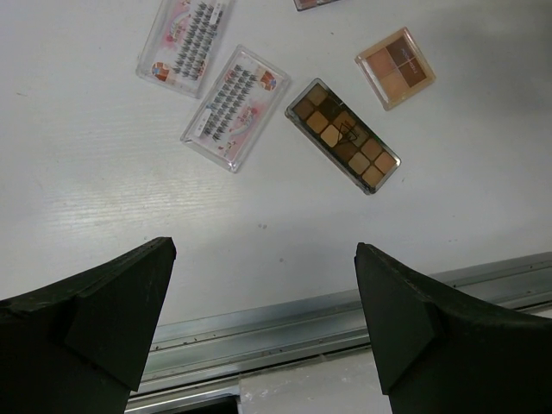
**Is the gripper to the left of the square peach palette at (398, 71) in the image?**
yep

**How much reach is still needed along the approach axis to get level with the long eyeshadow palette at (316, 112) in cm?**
22.7 centimeters

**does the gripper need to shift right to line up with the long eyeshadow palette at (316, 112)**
yep

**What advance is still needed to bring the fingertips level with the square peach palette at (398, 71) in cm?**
27.7 centimeters

